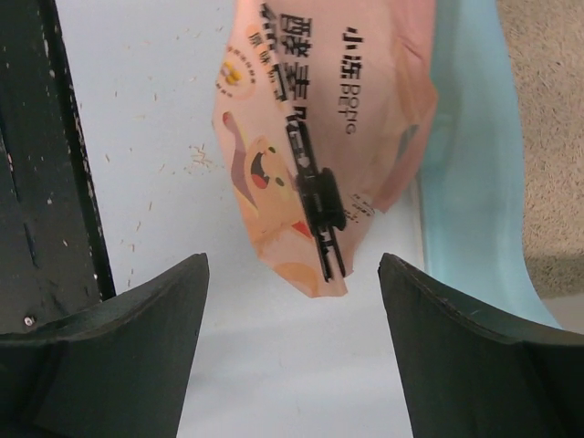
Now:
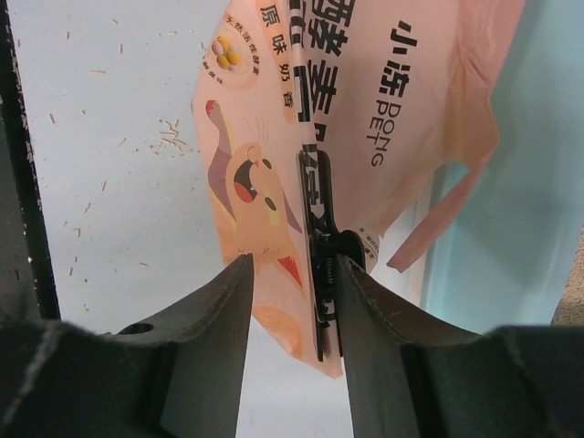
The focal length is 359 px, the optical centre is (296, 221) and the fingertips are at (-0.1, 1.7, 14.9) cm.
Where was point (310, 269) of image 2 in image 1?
[305, 209]
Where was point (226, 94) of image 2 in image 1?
[236, 104]
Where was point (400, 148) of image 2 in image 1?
[367, 117]
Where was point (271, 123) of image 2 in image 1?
[269, 117]
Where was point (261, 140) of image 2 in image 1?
[265, 132]
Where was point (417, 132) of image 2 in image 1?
[377, 104]
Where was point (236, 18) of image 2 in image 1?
[234, 47]
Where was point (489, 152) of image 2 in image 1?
[432, 107]
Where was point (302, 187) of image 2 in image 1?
[291, 149]
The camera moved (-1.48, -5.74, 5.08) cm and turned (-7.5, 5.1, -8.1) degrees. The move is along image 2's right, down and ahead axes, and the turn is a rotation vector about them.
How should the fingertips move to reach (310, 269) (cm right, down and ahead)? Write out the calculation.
Same point in image 1: (305, 209)
Lens distortion: small
Without the rotation = (305, 209) rotated by (7.5, -5.1, 8.1) degrees = (278, 161)
Disparity in y = 161 - 269 = -108 px
Pixels from centre = 161 - 221 = -60 px
Depth = (focal length × move down - pixels from centre × move ahead) / disparity = (359 × (-5.74) - (-60) × 5.08) / (-108) = (-2060.66 - (-304.8)) / (-108) = -1755.86 / (-108) = 16.3 cm
Right of the camera = (x - centre x) × depth / focal length = (310 - 296) × 16.3 / 359 = 0.6 cm
Down from the camera = (y - centre y) × depth / focal length = (269 - 221) × 16.3 / 359 = 2.2 cm
Offset = (right, down, depth) - fingertips = (0.6, 2.2, 16.3) - (-0.1, 1.7, 14.9) = (0.7, 0.5, 1.4) cm
Between the fingers? maybe
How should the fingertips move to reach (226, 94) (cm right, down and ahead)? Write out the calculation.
Same point in image 1: (236, 104)
Lens distortion: small
Without the rotation = (236, 104) rotated by (7.5, -5.1, 8.1) degrees = (220, 36)
Disparity in y = 36 - 94 = -58 px
Pixels from centre = 36 - 221 = -185 px
Depth = (focal length × move down - pixels from centre × move ahead) / disparity = (359 × (-5.74) - (-185) × 5.08) / (-58) = (-2060.66 - (-939.8)) / (-58) = -1120.86 / (-58) = 19.3 cm
Right of the camera = (x - centre x) × depth / focal length = (226 - 296) × 19.3 / 359 = -3.8 cm
Down from the camera = (y - centre y) × depth / focal length = (94 - 221) × 19.3 / 359 = -6.8 cm
Offset = (right, down, depth) - fingertips = (-3.8, -6.8, 19.3) - (-0.1, 1.7, 14.9) = (-3.7, -8.5, 4.4) cm
Between the fingers? no
